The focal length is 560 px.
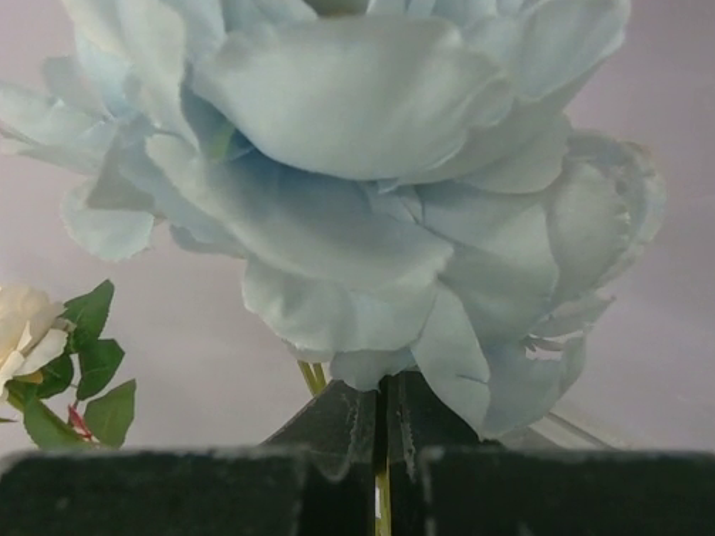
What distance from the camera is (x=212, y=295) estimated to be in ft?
1.784

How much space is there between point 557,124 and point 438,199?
0.021 meters

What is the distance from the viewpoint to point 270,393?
1.972ft

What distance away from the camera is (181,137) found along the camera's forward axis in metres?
0.077

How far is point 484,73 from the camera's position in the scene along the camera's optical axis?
6.8 cm

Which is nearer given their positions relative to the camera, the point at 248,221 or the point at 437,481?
the point at 437,481

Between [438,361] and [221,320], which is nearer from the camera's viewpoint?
[438,361]

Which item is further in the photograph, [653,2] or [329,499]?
[653,2]

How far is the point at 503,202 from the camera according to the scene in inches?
3.28

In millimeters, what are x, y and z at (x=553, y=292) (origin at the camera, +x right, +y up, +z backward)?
(31, -4, -87)

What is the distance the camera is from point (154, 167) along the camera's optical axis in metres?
0.082

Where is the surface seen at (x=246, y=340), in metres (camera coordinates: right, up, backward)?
(-0.112, -0.074, -0.573)

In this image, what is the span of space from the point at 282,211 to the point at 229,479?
0.050 metres

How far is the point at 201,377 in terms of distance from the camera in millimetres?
555

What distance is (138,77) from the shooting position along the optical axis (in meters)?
0.078

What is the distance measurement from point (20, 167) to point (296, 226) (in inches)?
17.84

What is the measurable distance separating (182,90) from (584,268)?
65mm

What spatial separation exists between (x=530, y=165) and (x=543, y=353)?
0.036m

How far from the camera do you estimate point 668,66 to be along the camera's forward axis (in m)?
0.232

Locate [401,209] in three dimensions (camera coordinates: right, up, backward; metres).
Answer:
(0.007, 0.009, -0.083)

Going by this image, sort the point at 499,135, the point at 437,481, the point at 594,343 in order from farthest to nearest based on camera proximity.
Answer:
the point at 594,343, the point at 499,135, the point at 437,481

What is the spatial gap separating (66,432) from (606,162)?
0.891 ft

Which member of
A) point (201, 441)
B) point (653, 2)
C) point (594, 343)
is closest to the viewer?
point (653, 2)
